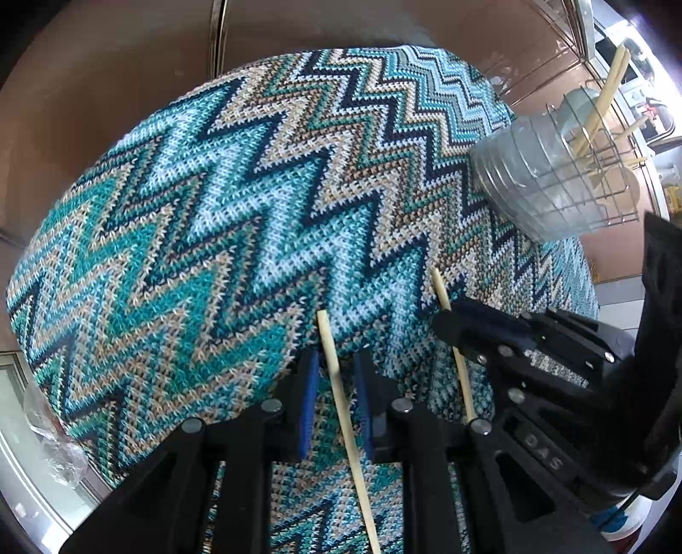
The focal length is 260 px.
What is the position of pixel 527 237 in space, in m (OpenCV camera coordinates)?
(0.197, -0.052, 0.215)

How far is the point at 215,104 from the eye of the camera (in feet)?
0.367

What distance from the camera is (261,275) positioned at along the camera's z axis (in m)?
0.116

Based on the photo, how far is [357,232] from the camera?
13.8 cm

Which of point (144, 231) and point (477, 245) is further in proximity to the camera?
point (477, 245)

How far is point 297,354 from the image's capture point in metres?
0.117

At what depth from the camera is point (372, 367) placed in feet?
0.342

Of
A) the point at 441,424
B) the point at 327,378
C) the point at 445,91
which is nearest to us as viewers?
the point at 441,424

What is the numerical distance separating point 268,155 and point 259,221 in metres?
0.040

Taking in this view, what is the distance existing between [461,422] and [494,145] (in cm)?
21.4

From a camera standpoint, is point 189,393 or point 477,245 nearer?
point 189,393

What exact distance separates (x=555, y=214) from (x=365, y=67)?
0.210 m

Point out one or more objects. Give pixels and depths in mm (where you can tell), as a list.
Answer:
- holder (546, 183): 141 mm
- teal zigzag knit cloth (222, 222): 111 mm
- crumpled clear bag (51, 443)

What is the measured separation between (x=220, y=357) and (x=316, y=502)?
0.096m

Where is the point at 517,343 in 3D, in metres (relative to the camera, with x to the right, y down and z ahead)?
(0.091, 0.029, 0.107)

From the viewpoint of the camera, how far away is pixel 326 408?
0.386 ft

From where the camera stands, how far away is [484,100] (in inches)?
9.55

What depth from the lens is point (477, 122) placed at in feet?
0.721
